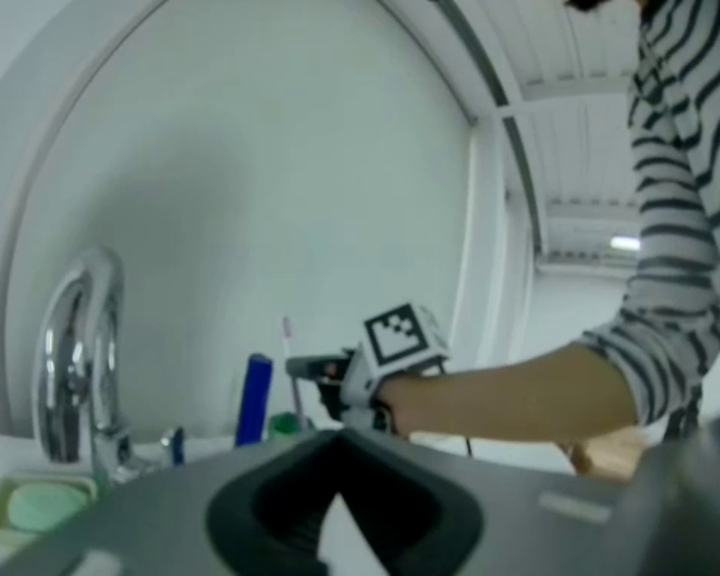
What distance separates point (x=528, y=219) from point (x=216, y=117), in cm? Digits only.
320
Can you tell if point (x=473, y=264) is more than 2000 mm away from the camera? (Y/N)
N
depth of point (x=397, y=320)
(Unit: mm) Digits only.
216
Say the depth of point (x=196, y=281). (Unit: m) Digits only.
0.34
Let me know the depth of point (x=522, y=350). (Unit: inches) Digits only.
134
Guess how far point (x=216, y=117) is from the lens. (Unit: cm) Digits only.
34
